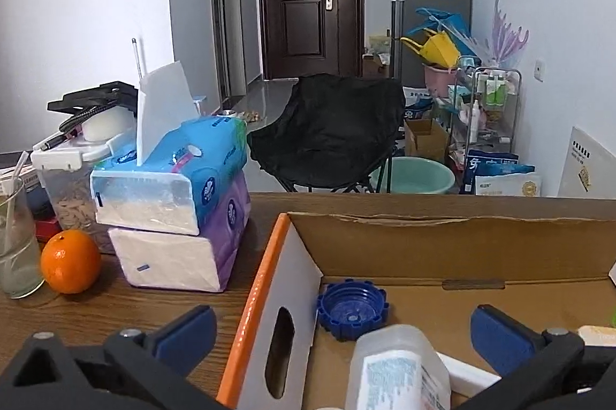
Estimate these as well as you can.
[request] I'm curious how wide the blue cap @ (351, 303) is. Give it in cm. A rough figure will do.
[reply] Something like 5 cm.
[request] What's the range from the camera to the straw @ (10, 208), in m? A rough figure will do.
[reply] About 0.30 m from the camera.
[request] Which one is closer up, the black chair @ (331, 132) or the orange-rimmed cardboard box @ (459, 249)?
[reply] Should be the orange-rimmed cardboard box.
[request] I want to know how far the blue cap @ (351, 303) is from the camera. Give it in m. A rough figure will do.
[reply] Roughly 0.30 m.
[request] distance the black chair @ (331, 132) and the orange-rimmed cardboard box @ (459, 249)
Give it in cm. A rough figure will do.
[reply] I get 132 cm.
